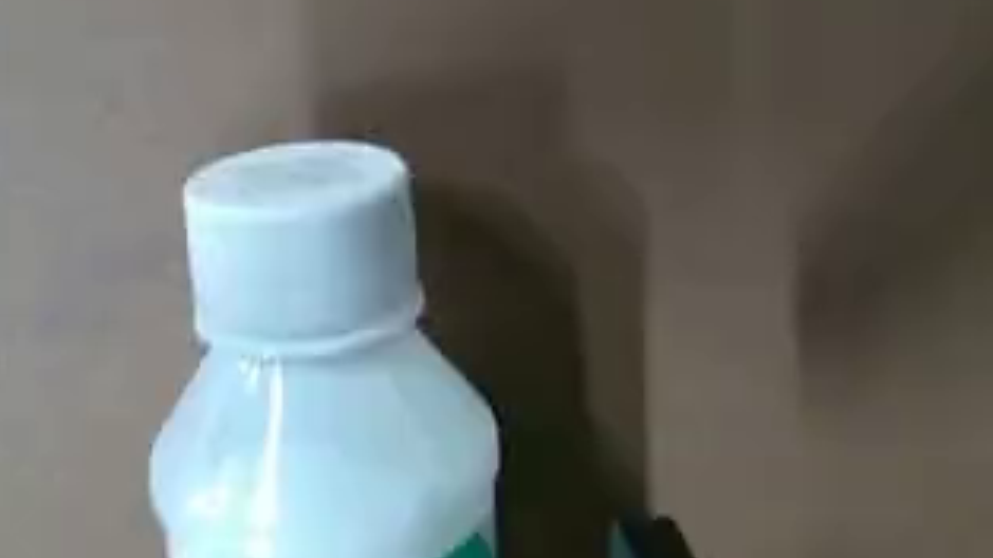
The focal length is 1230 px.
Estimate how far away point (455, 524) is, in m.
0.151
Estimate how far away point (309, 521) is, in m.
0.147
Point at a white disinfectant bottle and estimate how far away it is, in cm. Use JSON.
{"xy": [322, 467], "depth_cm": 14.7}
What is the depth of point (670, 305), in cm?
17.5
